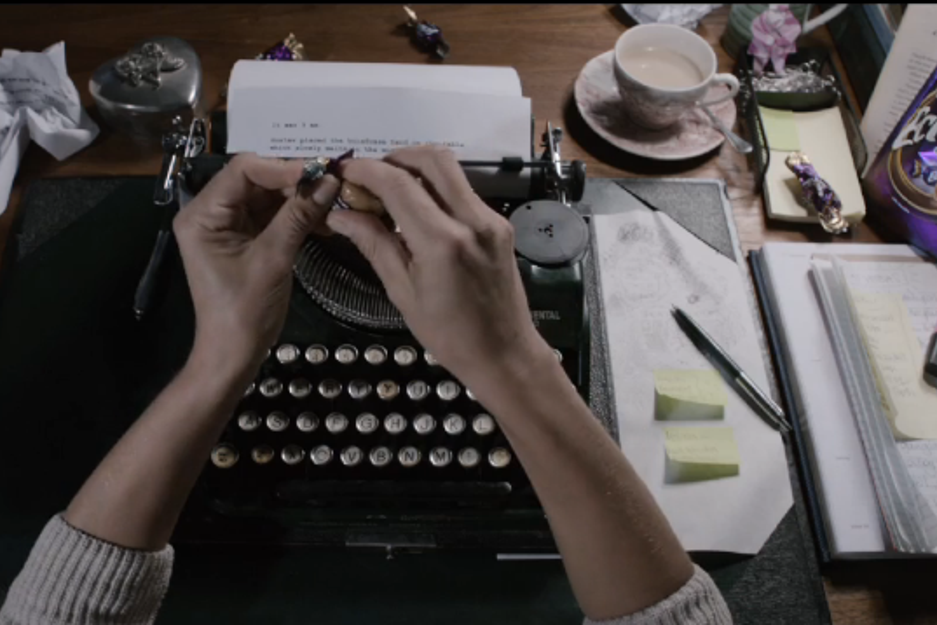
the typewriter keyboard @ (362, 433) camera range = 26.3in
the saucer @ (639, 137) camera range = 34.1in
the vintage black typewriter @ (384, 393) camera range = 26.7in
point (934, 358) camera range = 28.4in
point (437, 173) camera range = 21.6in
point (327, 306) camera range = 27.4in
